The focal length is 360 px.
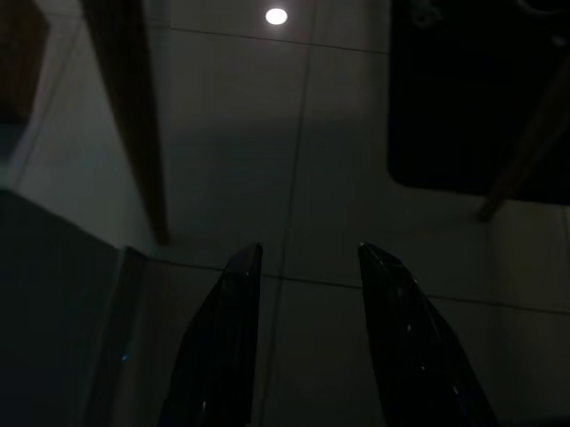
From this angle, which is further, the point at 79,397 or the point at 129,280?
the point at 129,280

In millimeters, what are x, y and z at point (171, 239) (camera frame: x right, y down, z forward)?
(-248, 56, 771)

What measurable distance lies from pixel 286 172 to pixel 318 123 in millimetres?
150

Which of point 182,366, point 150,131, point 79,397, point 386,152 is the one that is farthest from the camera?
point 386,152

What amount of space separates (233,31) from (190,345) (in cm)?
100.4

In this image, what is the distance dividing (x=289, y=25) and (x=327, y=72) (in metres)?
0.178

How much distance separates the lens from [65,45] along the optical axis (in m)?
0.907

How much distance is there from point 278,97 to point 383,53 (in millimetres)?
301

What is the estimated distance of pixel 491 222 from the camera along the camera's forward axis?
2.605 ft

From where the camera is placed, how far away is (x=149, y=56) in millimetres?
367

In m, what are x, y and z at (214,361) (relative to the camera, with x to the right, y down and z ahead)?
(-0.014, 0.028, 0.068)

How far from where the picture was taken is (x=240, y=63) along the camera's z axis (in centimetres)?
90.3

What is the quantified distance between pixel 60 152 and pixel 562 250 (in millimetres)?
1163

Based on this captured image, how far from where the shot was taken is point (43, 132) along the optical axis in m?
0.845

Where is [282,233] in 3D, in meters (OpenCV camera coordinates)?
(-0.006, 0.043, 0.779)

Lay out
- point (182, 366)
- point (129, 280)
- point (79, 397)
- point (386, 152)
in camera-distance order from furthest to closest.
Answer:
point (386, 152) > point (129, 280) > point (79, 397) > point (182, 366)

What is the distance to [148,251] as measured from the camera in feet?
2.494

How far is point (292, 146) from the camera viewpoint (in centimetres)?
84.4

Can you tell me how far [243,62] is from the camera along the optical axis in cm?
90.4

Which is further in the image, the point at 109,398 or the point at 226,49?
the point at 226,49

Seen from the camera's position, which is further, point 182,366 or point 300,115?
point 300,115

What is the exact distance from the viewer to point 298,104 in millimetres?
876

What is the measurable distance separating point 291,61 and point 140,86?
2.001 feet
